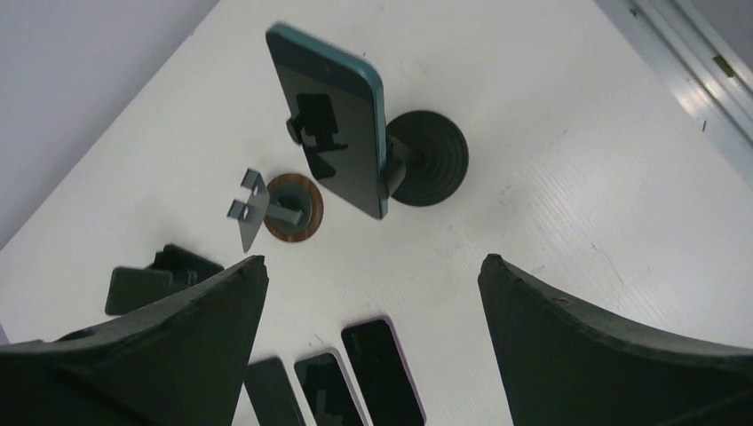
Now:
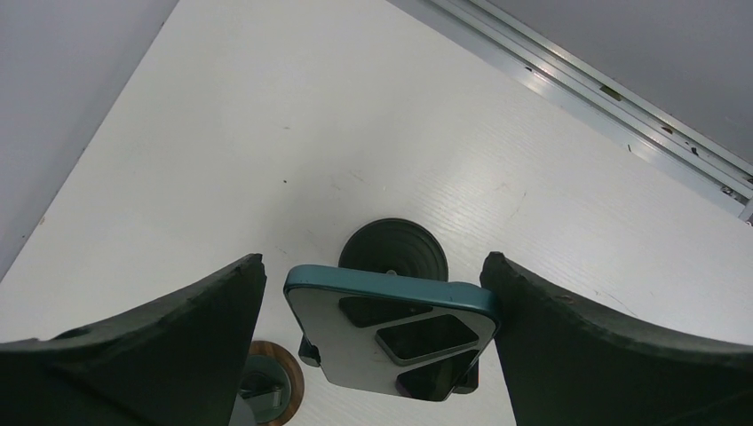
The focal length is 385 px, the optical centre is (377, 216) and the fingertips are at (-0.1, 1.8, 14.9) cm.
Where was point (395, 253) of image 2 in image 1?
[427, 139]
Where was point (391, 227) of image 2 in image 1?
[432, 118]
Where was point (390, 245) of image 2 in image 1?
[424, 133]
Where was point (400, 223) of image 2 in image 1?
[442, 119]
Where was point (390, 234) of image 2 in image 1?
[429, 123]
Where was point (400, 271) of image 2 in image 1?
[424, 157]
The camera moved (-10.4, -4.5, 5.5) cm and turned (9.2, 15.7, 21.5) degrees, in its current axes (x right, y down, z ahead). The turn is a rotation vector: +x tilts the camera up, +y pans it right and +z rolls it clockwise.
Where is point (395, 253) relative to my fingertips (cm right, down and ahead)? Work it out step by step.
Same point in image 1: (427, 139)
Lens distortion: small
With the camera's turn undone = (427, 139) rotated by (-9.2, -15.7, -21.5) degrees = (303, 207)
Parallax in x = 303 - 395 = -92 px
Pixels from centre = 303 - 377 = -74 px
Depth = (focal length * move right - pixels from centre * move ahead) / parallax = (385 * (-10.4) - (-74) * 5.5) / (-92) = (-4004 - (-407)) / (-92) = -3597 / (-92) = 39.1 cm
Right of the camera = (x - centre x) * depth / focal length = (395 - 377) * 39.1 / 385 = 1.8 cm
Down from the camera = (y - centre y) * depth / focal length = (253 - 216) * 39.1 / 385 = 3.8 cm
From the fingertips = (right, down, depth) - fingertips = (1.8, 3.8, 39.1) - (-0.1, 1.8, 14.9) = (1.9, 2.0, 24.2) cm
Between the fingers? no
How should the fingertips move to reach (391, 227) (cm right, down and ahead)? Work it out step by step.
Same point in image 1: (432, 118)
Lens distortion: small
With the camera's turn undone = (432, 118) rotated by (-9.2, -15.7, -21.5) degrees = (300, 187)
Parallax in x = 300 - 391 = -91 px
Pixels from centre = 300 - 377 = -77 px
Depth = (focal length * move right - pixels from centre * move ahead) / parallax = (385 * (-10.4) - (-77) * 5.5) / (-91) = (-4004 - (-423.5)) / (-91) = -3580.5 / (-91) = 39.3 cm
Right of the camera = (x - centre x) * depth / focal length = (391 - 377) * 39.3 / 385 = 1.4 cm
Down from the camera = (y - centre y) * depth / focal length = (227 - 216) * 39.3 / 385 = 1.1 cm
From the fingertips = (right, down, depth) - fingertips = (1.4, 1.1, 39.3) - (-0.1, 1.8, 14.9) = (1.5, -0.7, 24.4) cm
Between the fingers? no
